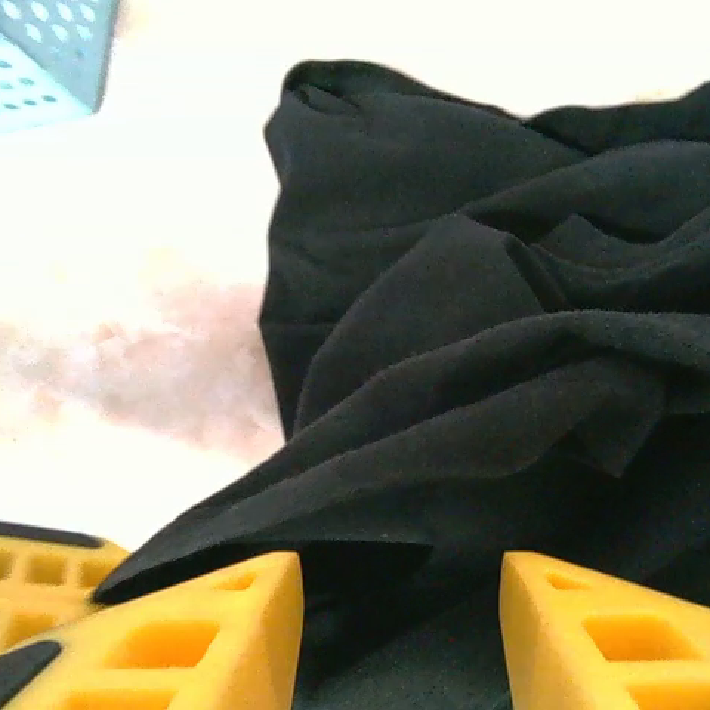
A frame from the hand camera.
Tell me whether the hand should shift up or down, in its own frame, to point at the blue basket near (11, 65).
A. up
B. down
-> A. up
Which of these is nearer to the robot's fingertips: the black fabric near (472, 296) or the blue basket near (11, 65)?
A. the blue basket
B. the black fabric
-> B. the black fabric
